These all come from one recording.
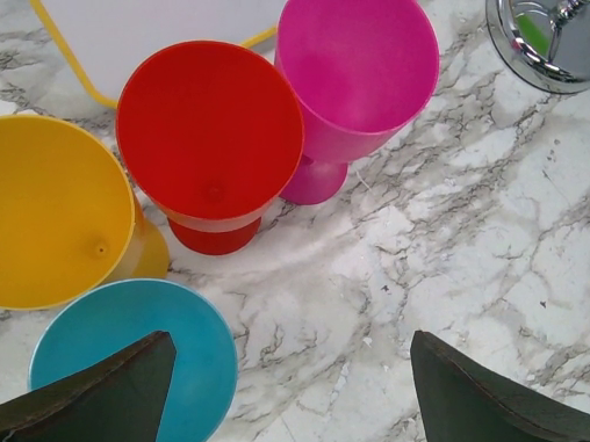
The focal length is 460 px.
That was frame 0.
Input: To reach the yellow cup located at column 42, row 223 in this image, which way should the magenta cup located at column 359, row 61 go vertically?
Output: Down
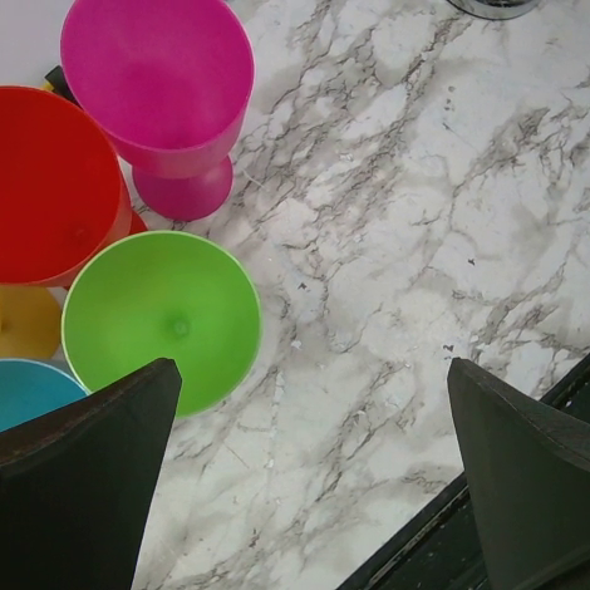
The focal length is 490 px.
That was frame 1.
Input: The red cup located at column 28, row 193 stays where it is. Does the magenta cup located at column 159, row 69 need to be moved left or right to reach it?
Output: Left
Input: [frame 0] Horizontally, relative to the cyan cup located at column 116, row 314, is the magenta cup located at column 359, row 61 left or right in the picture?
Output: Right
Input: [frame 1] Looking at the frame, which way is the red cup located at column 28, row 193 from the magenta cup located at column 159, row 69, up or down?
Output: Down
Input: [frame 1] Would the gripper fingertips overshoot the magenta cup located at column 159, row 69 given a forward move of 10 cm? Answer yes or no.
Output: No
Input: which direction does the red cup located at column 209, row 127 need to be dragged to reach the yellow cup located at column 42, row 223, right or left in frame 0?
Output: Left
